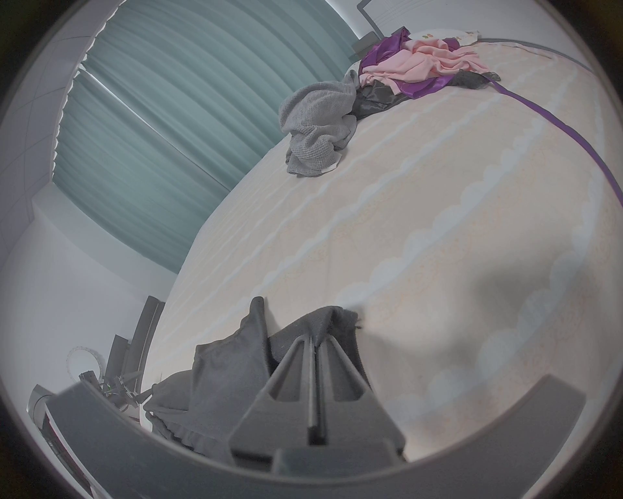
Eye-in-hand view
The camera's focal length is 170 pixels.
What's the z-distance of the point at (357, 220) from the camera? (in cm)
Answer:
Approx. 14.8 centimeters.
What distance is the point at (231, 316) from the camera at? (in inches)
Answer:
Approx. 7.9 inches.
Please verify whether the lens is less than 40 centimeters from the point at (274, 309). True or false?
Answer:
True.
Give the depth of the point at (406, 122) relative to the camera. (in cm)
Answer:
Approx. 18.3 centimeters.
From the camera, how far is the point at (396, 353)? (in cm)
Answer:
Approx. 7.6 centimeters.
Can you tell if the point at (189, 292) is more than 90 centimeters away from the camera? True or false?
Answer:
False.
